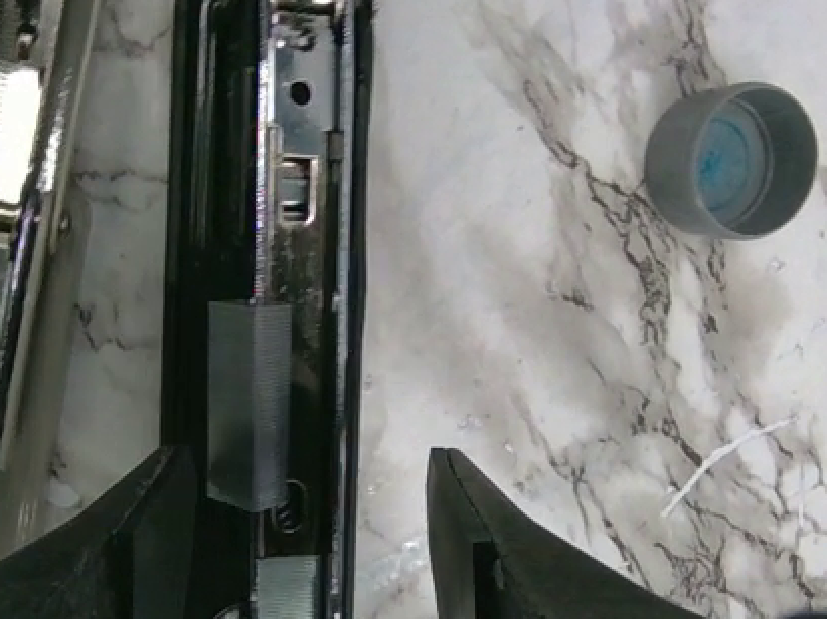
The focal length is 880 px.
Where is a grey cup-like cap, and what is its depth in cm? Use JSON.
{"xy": [733, 147], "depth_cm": 19.6}
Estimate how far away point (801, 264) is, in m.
0.209
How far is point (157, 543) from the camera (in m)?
0.118
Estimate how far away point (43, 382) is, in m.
0.160
